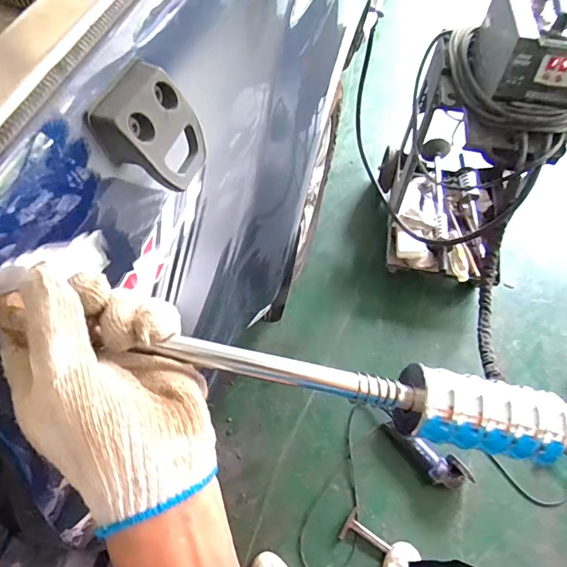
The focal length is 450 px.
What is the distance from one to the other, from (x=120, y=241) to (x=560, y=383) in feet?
5.020

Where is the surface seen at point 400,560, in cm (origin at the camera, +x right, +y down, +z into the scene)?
(31.5, 74.4, 117.9)

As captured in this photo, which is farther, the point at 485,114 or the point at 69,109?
the point at 485,114

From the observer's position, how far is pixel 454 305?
62.38 inches

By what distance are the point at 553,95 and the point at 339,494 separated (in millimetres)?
1178

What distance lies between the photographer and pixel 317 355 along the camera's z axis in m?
1.366

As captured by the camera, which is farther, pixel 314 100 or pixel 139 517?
pixel 314 100

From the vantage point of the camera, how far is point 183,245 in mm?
466

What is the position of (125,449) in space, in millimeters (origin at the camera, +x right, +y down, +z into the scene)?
(-72, 76, 202)

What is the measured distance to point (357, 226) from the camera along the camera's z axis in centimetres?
175.1

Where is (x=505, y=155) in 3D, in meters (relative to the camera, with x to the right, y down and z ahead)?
(0.545, -0.314, 1.097)

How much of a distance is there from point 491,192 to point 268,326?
3.162ft

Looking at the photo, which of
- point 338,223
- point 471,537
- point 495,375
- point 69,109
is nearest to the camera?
point 69,109

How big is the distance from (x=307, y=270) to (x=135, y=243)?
4.085ft

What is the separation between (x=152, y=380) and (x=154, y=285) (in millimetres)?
192

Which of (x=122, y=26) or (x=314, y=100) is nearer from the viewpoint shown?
(x=122, y=26)

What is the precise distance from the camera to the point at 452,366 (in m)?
1.527

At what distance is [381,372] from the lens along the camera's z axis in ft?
4.453

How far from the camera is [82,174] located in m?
0.308

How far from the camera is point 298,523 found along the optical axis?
4.180 feet

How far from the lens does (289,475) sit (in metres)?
1.339

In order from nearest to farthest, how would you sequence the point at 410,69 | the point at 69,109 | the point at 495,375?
the point at 69,109, the point at 495,375, the point at 410,69

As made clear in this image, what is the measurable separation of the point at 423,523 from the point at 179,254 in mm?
1169
